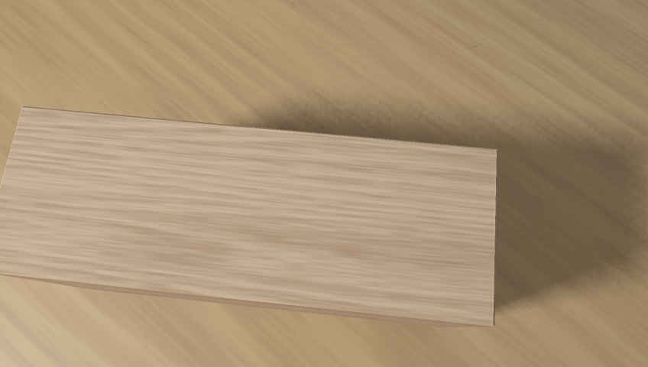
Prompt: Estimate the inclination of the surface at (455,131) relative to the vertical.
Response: 90°

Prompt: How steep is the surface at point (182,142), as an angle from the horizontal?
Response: 0°

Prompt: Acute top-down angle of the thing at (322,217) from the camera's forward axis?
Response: 79°

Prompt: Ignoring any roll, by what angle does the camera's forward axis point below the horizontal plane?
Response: 75°

